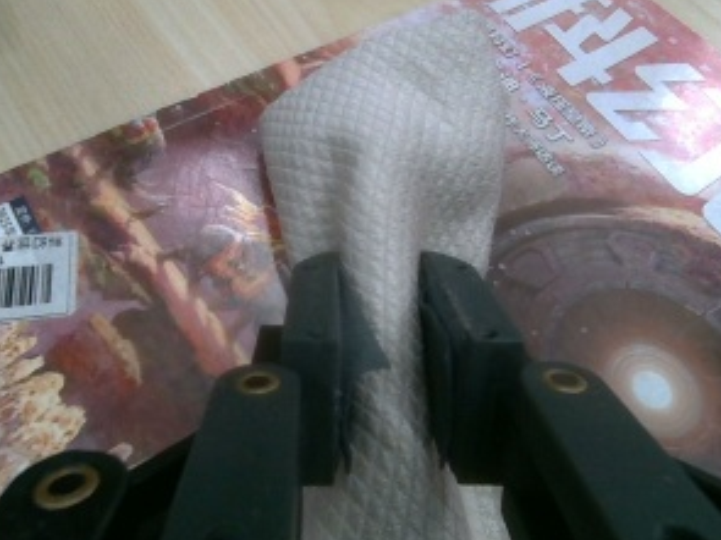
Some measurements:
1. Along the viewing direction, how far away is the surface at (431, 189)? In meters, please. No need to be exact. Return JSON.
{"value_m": 0.09}
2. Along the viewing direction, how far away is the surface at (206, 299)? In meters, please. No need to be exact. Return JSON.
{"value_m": 0.11}
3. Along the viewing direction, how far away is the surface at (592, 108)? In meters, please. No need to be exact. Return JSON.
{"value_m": 0.15}
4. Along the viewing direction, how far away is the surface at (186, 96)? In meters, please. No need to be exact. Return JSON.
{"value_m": 0.14}
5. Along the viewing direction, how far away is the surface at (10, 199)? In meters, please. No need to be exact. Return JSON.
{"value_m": 0.11}
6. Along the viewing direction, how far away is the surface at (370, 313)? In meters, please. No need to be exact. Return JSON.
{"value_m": 0.08}
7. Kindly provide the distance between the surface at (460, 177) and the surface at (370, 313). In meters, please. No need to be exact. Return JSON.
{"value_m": 0.03}
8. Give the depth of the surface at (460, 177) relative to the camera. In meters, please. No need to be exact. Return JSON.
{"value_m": 0.09}
